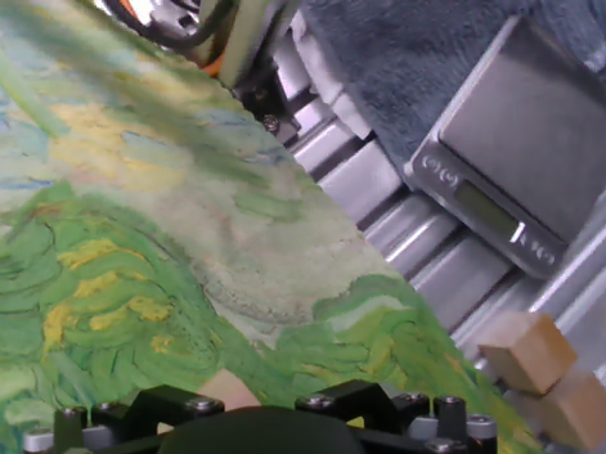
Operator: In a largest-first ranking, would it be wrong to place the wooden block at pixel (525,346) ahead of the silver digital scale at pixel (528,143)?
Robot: Yes.
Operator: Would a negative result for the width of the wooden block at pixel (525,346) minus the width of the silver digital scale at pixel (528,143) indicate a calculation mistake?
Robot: No.
